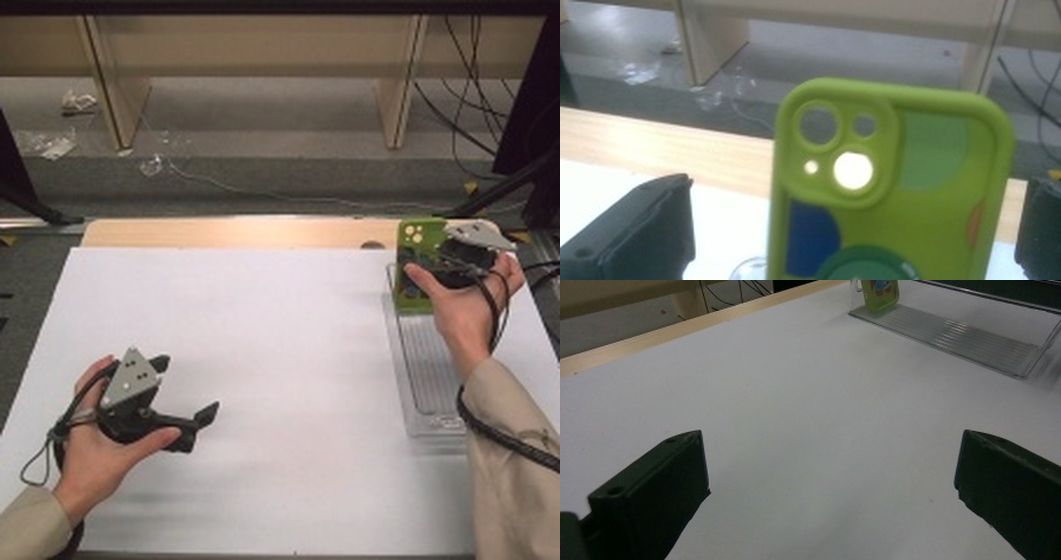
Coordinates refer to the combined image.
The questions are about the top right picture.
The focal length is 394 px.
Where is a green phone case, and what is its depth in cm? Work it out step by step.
Position in the image: (888, 239)
Opposite edges: (770, 228), (991, 243)
Size in pixels = √((991 − 770)² + (243 − 228)²) = 222 px
Real size ≈ 7.5 cm
Distance from the camera = focal length × real size ÷ size in pixels = 394 × 7.5 ÷ 222 = 13.3 cm
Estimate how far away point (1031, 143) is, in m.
1.539
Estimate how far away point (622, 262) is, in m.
0.066
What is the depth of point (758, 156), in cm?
35.8
